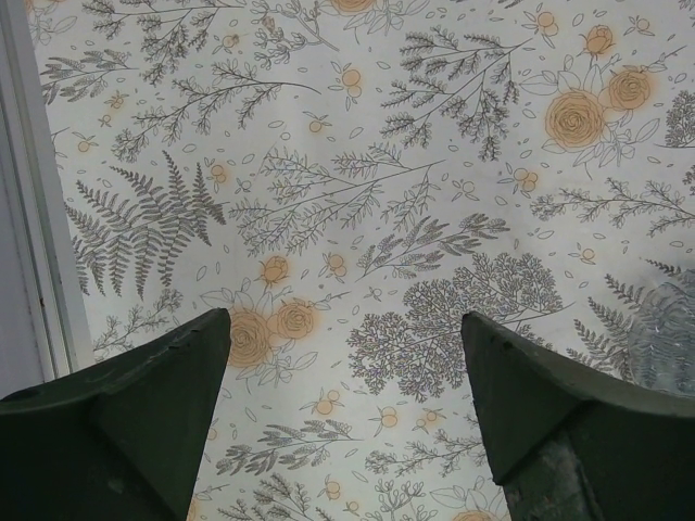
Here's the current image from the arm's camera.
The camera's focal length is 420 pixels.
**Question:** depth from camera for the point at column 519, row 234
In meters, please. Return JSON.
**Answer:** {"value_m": 0.294}

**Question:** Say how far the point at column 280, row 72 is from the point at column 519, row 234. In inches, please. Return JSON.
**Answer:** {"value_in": 8.1}

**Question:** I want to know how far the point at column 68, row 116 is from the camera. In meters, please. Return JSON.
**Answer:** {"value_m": 0.317}

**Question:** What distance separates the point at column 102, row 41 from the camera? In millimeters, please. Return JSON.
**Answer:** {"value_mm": 313}

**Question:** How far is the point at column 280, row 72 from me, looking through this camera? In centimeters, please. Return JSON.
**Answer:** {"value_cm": 30.4}

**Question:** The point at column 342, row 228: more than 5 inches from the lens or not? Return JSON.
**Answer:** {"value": true}

